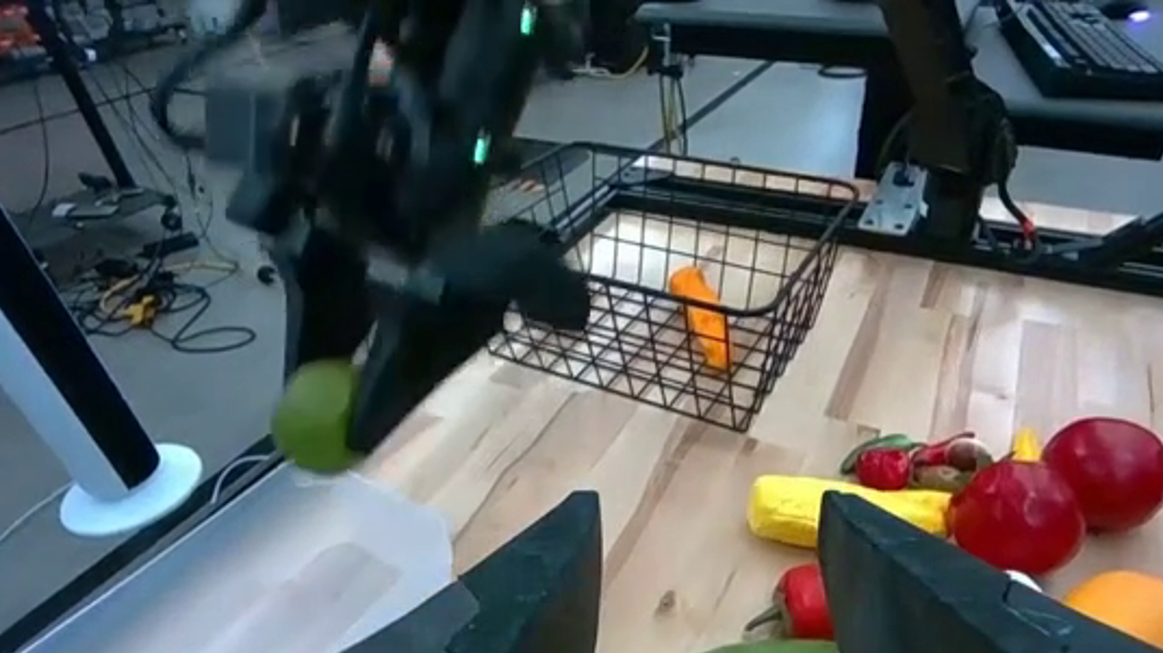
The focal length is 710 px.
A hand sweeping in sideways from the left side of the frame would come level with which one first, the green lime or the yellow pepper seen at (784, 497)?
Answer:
the green lime
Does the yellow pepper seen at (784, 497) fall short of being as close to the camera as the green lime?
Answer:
yes
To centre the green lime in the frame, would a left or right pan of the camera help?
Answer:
left
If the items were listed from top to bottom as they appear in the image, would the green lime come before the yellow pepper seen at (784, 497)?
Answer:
yes
